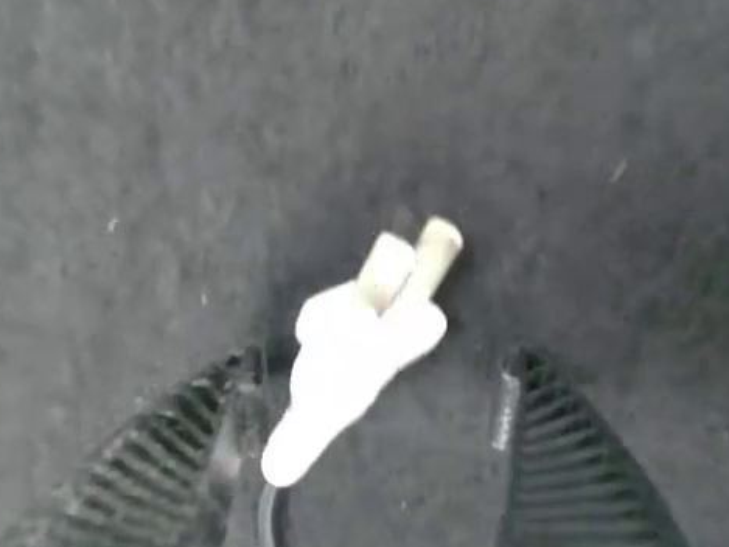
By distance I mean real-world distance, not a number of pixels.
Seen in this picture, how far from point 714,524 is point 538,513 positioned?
70 millimetres

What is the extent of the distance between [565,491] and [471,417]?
36 millimetres

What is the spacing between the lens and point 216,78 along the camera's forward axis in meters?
0.103

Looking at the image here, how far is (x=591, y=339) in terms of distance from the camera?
12.2 cm

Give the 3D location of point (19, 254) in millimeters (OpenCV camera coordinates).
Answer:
(-57, -3, 114)

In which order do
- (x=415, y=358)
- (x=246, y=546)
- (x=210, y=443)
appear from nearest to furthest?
(x=210, y=443), (x=415, y=358), (x=246, y=546)

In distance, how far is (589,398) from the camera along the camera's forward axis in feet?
0.418

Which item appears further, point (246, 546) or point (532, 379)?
point (246, 546)

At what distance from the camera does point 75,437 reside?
0.130 meters

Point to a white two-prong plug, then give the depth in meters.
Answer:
(348,355), 0.110 meters

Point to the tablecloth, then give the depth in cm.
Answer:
(62, 98), 10.3 cm

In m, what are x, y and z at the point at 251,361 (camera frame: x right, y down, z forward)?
(-0.019, 0.015, 0.118)

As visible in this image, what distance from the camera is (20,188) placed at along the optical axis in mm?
109

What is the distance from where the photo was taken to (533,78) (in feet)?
0.340

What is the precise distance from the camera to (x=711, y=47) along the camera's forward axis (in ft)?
0.336

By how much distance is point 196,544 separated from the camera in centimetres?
9.1

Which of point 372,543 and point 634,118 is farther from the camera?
point 372,543
